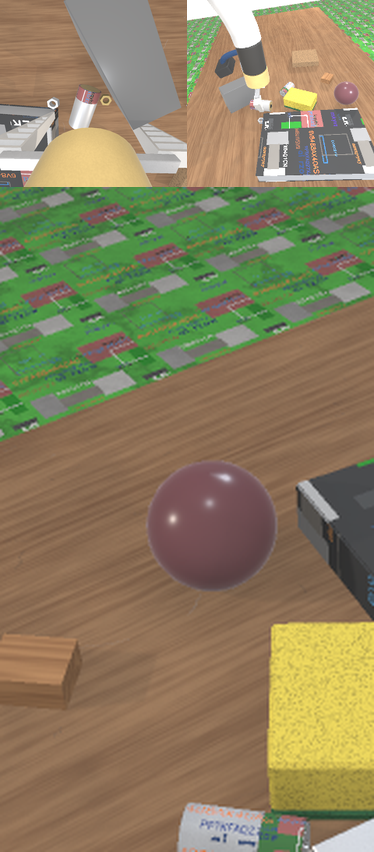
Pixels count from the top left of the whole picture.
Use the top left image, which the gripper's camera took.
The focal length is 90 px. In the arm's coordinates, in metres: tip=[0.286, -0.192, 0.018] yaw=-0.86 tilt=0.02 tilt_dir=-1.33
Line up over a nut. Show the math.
Nut: at (106, 102)
Where the gripper would land: (91, 114)
Error right in the image ≈ 0.024 m
Error up in the image ≈ 0.010 m
Image right, in the arm's axes = (cos(yaw), sin(yaw)) = (cos(-0.86), sin(-0.86)) = (0.652, -0.758)
Image up, in the arm's axes = (-sin(yaw), cos(yaw)) = (0.758, 0.652)
Move = error right × image right + error up × image up = 0.024 × (0.652, -0.758) + 0.010 × (0.758, 0.652) = (0.023, -0.012) m
Target = tip + move = (0.286, -0.192) + (0.023, -0.012) = (0.309, -0.204) m
Distance to move = √(0.023² + (-0.012)²) = 0.026 m
Already lined up (within 0.02 m)? 0.026 ≥ 0.02, so no
